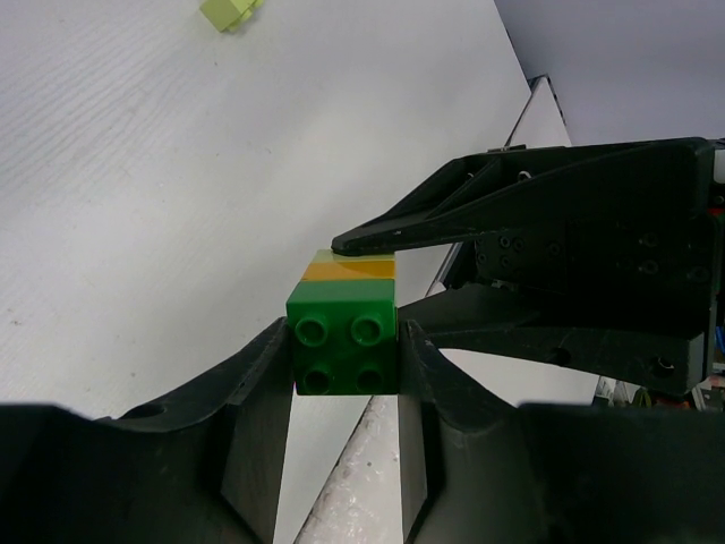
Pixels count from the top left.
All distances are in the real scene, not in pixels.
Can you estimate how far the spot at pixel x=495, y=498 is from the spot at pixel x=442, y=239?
around 12.3 cm
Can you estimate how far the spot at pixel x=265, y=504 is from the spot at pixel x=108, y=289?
around 20.8 cm
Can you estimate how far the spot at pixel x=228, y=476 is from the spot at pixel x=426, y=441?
around 3.4 cm
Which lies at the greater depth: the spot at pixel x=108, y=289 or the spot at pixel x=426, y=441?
the spot at pixel x=108, y=289
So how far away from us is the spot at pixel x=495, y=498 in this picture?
around 4.7 cm
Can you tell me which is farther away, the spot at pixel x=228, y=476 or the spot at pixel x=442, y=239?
the spot at pixel x=442, y=239
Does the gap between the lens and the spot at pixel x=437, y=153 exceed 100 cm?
no
